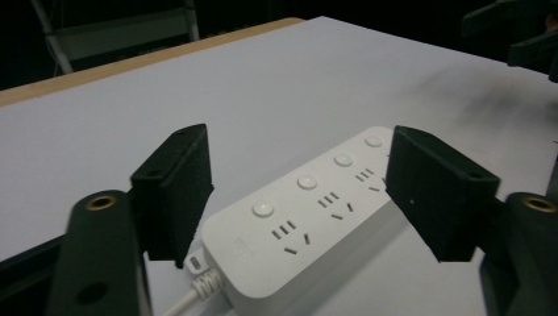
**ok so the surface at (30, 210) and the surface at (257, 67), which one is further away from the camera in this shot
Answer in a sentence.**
Out of the surface at (30, 210) and the surface at (257, 67), the one further from the camera is the surface at (257, 67).

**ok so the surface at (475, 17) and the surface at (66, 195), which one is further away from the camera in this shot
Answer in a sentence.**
Out of the surface at (475, 17) and the surface at (66, 195), the one further from the camera is the surface at (475, 17).

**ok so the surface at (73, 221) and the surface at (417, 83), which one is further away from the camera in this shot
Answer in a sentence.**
Out of the surface at (73, 221) and the surface at (417, 83), the one further from the camera is the surface at (417, 83).

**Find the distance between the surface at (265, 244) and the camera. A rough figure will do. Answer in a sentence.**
The image puts the surface at (265, 244) at a depth of 0.18 m.

